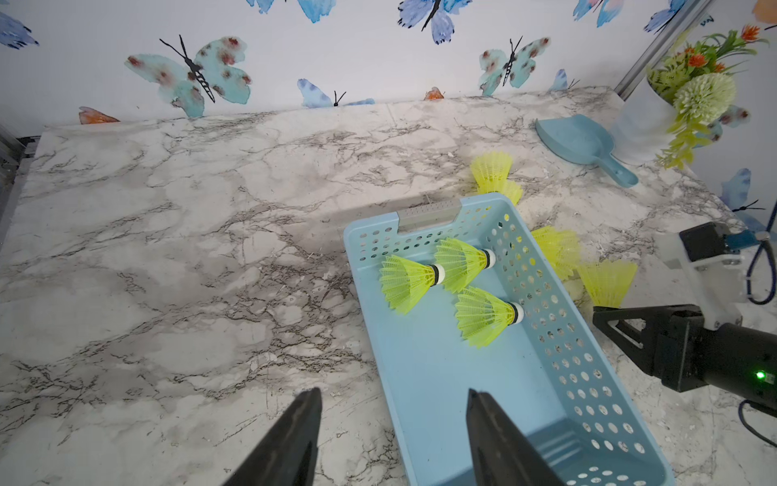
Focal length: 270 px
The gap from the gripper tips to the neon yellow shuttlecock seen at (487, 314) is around 251 millimetres.
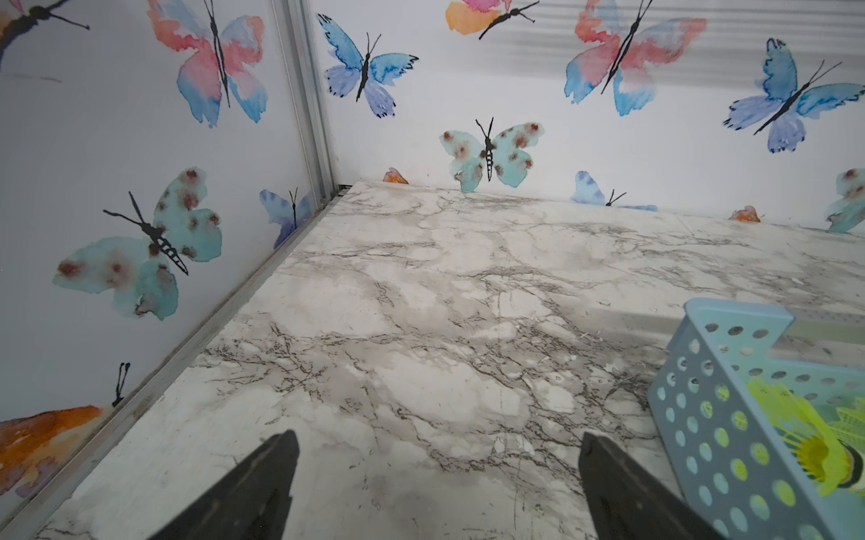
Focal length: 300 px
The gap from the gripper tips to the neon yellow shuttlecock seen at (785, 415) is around 271 millimetres.
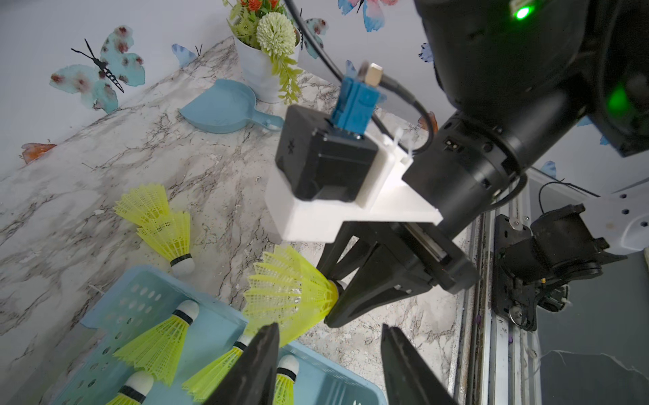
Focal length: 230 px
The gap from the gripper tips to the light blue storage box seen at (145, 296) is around 259 millimetres.
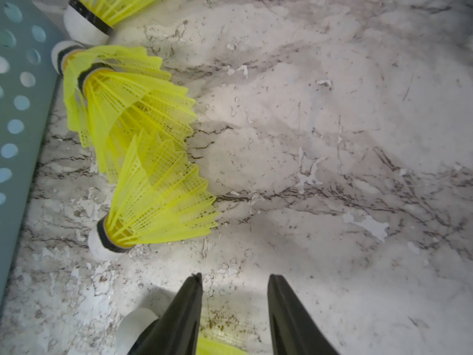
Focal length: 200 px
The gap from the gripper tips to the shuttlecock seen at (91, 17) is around 179 millimetres.
